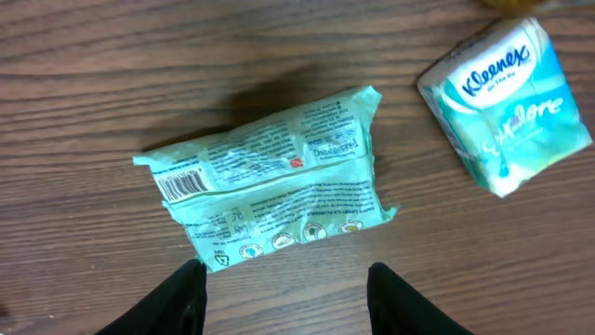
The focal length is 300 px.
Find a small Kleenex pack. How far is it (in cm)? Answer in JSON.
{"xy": [507, 102], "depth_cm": 13.8}
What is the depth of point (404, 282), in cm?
7.7
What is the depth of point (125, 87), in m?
0.15
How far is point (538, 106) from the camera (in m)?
0.14
